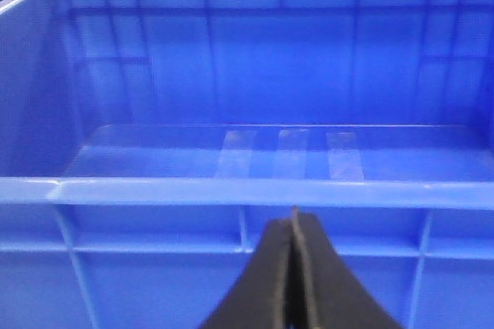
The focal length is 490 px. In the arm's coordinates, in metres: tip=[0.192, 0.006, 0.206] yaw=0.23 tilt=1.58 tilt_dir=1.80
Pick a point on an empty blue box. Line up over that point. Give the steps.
Empty blue box: pixel (286, 189)
Where the gripper would land: (298, 325)
Gap right in the picture ≈ -0.003 m
Gap up in the picture ≈ 0.065 m
Picture right, in the arm's axes = (cos(yaw), sin(yaw)) = (cos(0.23), sin(0.23)) = (0.974, 0.228)
Picture up, in the arm's axes = (-sin(yaw), cos(yaw)) = (-0.228, 0.974)
Move = gap right × picture right + gap up × picture up = -0.003 × (0.974, 0.228) + 0.065 × (-0.228, 0.974) = (-0.018, 0.063) m
Goal = tip + move = (0.192, 0.006) + (-0.018, 0.063) = (0.174, 0.069) m
Distance to move = √((-0.018)² + 0.063²) = 0.066 m
Lined up to begin with (within 0.02 m)? 0.066 ≥ 0.02, so no
